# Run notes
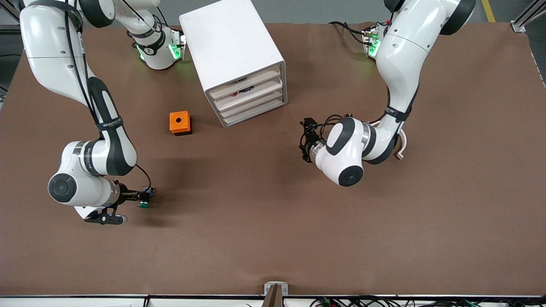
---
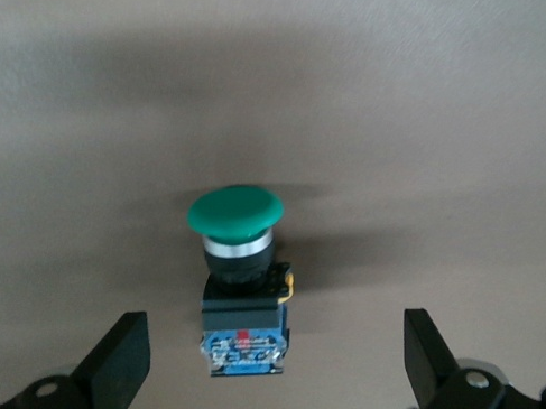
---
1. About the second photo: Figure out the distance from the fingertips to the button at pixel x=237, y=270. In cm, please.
About 2.5 centimeters from the button at pixel x=237, y=270.
